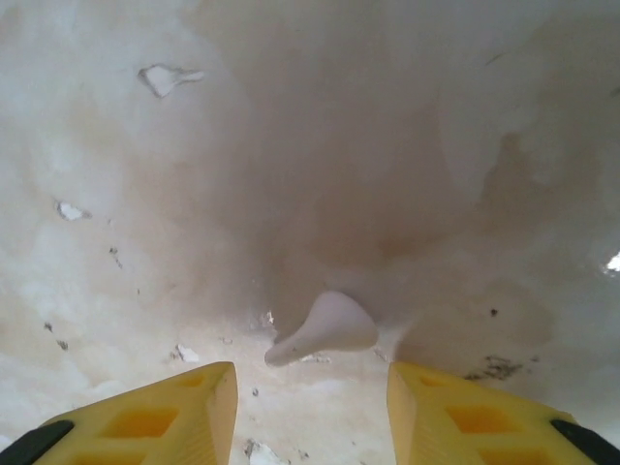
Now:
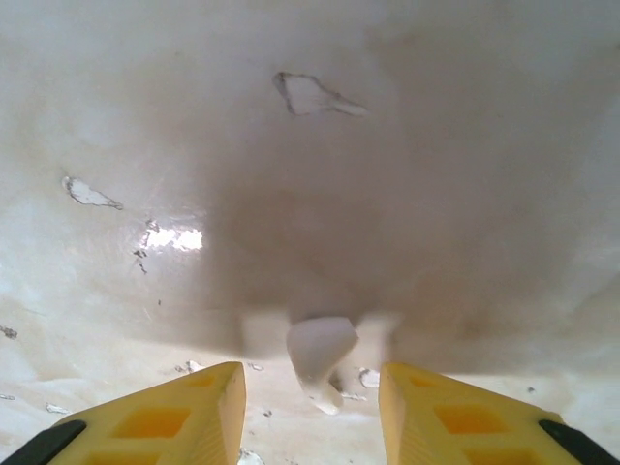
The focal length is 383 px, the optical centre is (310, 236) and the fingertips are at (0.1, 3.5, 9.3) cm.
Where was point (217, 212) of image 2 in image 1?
[151, 201]
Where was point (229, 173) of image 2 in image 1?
[142, 164]
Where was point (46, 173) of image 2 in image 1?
[46, 204]
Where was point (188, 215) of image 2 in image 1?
[132, 209]
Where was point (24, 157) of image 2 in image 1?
[32, 196]
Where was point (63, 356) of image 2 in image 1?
[99, 360]
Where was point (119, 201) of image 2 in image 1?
[88, 210]
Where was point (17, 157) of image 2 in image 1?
[29, 197]
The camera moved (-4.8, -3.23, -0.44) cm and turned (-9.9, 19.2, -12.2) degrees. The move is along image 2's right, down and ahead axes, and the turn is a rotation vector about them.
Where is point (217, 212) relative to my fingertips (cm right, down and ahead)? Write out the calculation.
Same point in image 1: (151, 201)
Lens distortion: small
Corrected for the turn = (151, 201) rotated by (9.9, -19.2, 12.2) degrees = (-20, 56)
Parallax in x = -20 - 217 = -237 px
Pixels from centre = -20 - 310 = -330 px
Depth = (focal length * move right - pixels from centre * move ahead) / parallax = (383 * (-4.8) - (-330) * (-0.44)) / (-237) = (-1838.4 - 145.2) / (-237) = -1983.6 / (-237) = 8.4 cm
Right of the camera = (x - centre x) * depth / focal length = (217 - 310) * 8.4 / 383 = -2.0 cm
Down from the camera = (y - centre y) * depth / focal length = (212 - 236) * 8.4 / 383 = -0.5 cm
From the fingertips = (right, down, depth) - fingertips = (-2.0, -0.5, 8.4) - (0.1, 3.5, 9.3) = (-2.1, -4.0, -0.9) cm
If I closed now, would that point be between the fingertips? no
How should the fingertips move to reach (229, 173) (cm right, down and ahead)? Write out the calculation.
Same point in image 1: (142, 164)
Lens distortion: small
Corrected for the turn = (142, 164) rotated by (9.9, -19.2, 12.2) degrees = (-29, 2)
Parallax in x = -29 - 229 = -258 px
Pixels from centre = -29 - 310 = -339 px
Depth = (focal length * move right - pixels from centre * move ahead) / parallax = (383 * (-4.8) - (-339) * (-0.44)) / (-258) = (-1838.4 - 149.16) / (-258) = -1987.56 / (-258) = 7.7 cm
Right of the camera = (x - centre x) * depth / focal length = (229 - 310) * 7.7 / 383 = -1.6 cm
Down from the camera = (y - centre y) * depth / focal length = (173 - 236) * 7.7 / 383 = -1.3 cm
From the fingertips = (right, down, depth) - fingertips = (-1.6, -1.3, 7.7) - (0.1, 3.5, 9.3) = (-1.7, -4.8, -1.6) cm
If I closed now, would that point be between the fingertips? no
